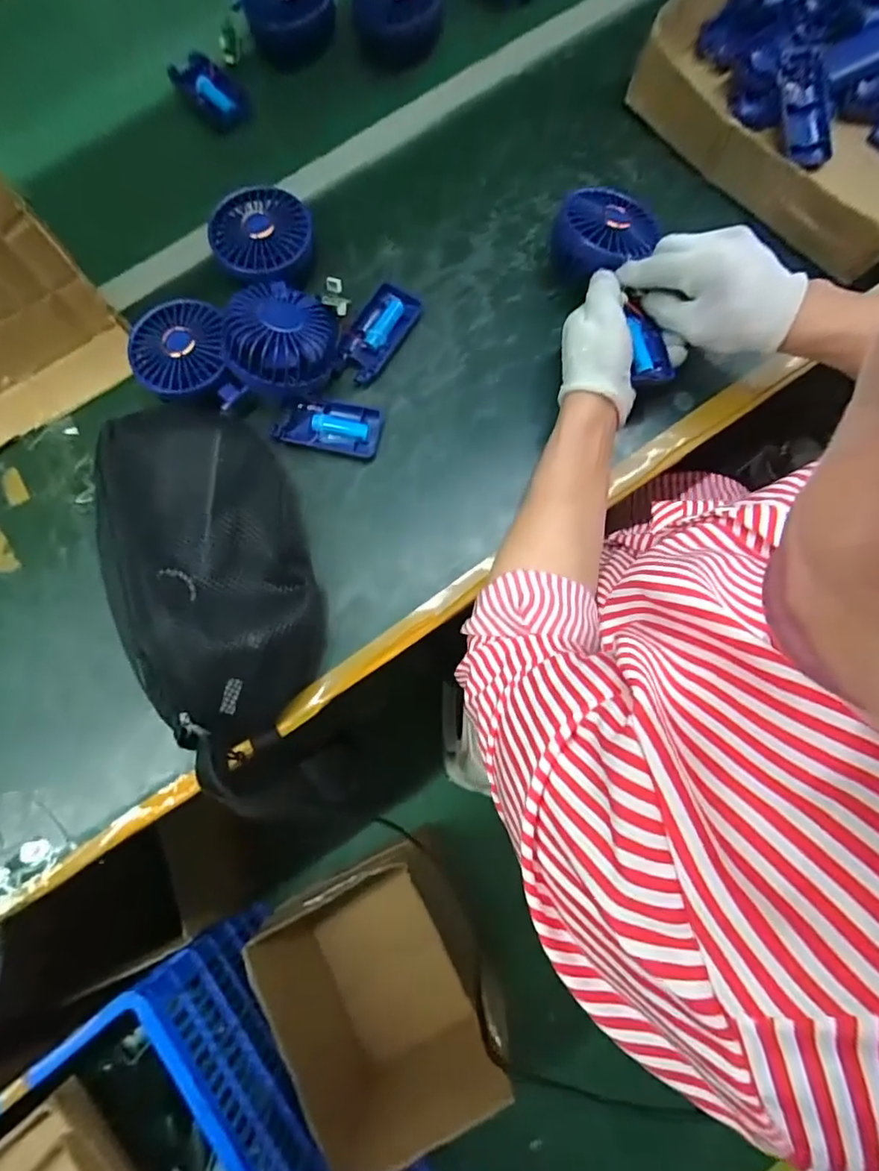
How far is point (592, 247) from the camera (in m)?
0.454
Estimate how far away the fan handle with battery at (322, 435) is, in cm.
48.6
